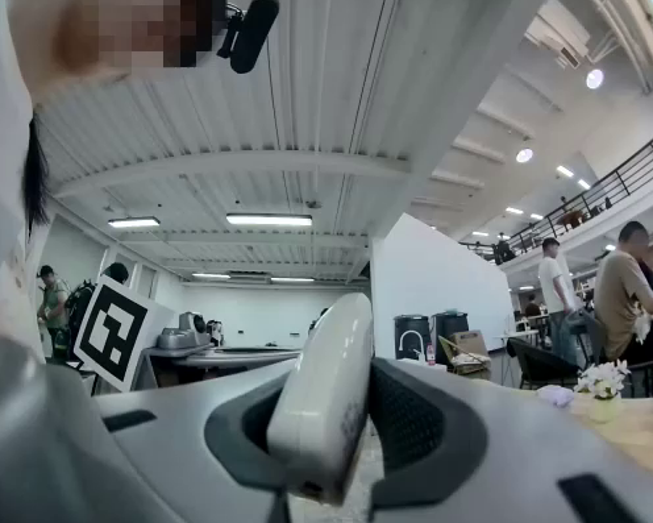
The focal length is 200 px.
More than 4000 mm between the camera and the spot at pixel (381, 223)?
No.

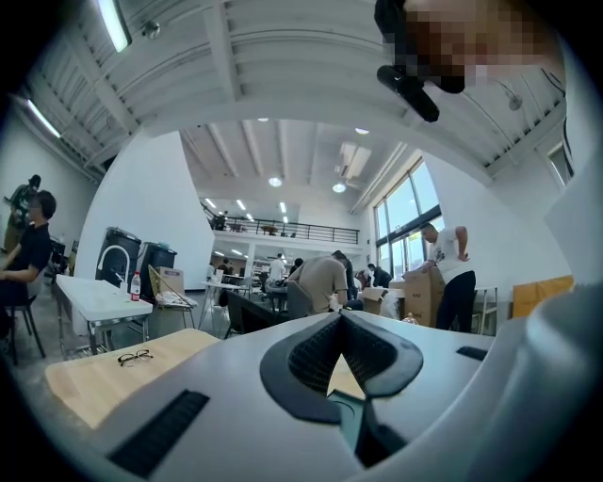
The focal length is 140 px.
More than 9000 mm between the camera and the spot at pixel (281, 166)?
No.

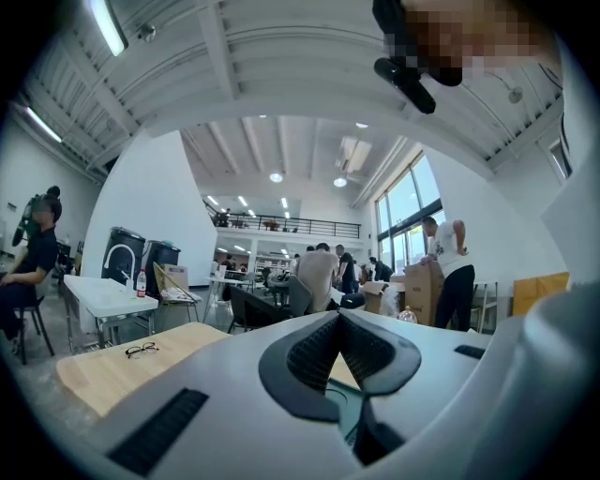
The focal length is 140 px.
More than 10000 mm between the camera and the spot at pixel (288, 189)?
No.

